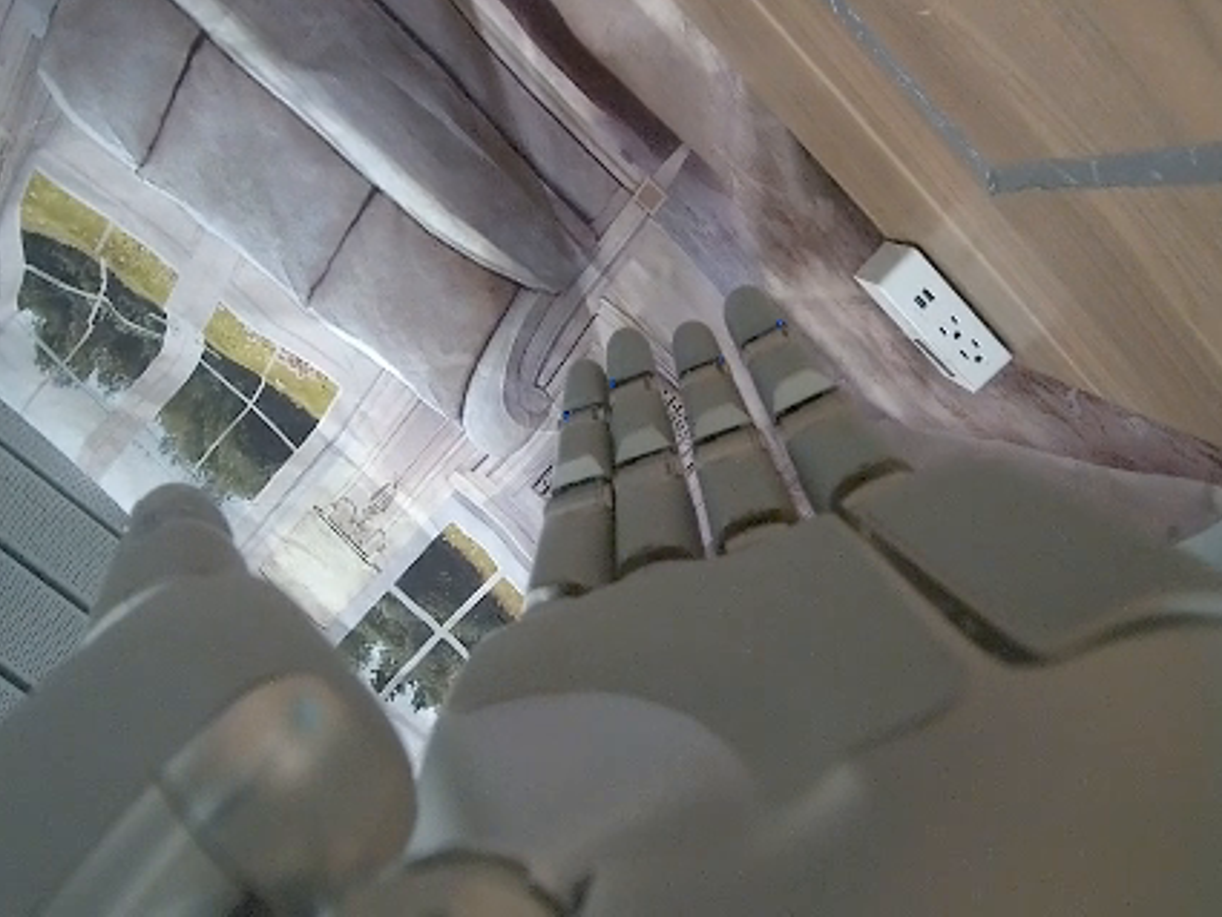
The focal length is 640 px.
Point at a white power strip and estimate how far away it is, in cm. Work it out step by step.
Location: (901, 280)
Endpoints: (876, 253), (991, 377)
Span in the image = sqrt((991 - 876)**2 + (377 - 253)**2) = 169 px
True span ~ 14.9 cm
Distance = focal length * true span / span in the image = 640 * 14.9 / 169 = 56.4 cm
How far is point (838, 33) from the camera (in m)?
0.376
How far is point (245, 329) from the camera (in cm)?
68.2
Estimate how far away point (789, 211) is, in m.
0.644
